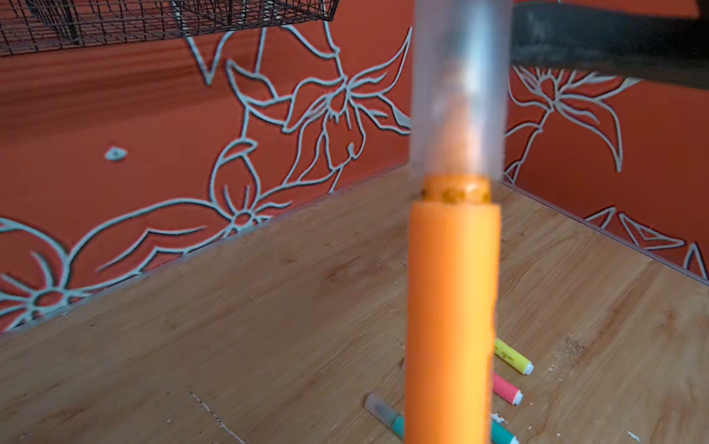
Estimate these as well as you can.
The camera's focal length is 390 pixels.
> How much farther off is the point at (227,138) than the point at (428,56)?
52.9 cm
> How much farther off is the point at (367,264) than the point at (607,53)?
46.9 cm
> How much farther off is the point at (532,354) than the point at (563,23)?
32.7 cm
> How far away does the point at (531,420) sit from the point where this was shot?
34.7 cm
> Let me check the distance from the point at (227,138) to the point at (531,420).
50.0 cm
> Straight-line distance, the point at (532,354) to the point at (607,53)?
40.0 cm
